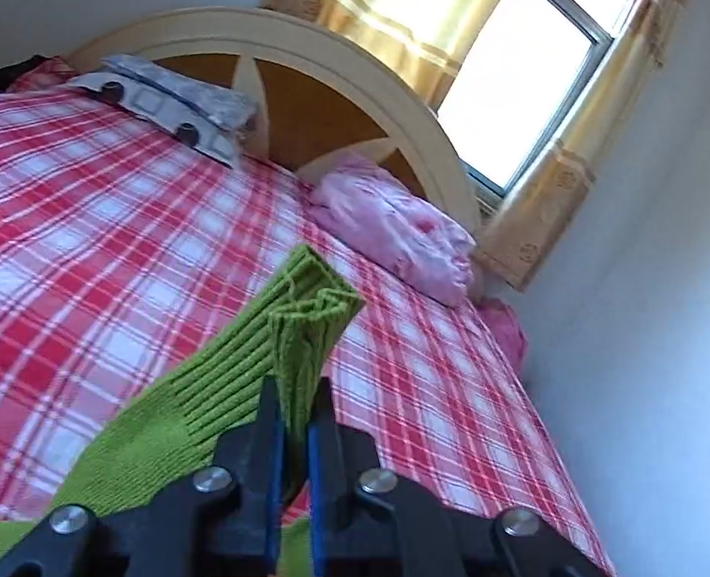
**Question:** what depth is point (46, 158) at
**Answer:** 663 mm

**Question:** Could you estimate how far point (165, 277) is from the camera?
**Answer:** 614 mm

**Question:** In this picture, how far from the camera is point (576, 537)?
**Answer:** 660 mm

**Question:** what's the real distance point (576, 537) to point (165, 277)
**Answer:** 808 mm

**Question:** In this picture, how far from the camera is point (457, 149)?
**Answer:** 1913 mm

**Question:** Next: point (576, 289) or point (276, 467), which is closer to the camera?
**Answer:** point (276, 467)

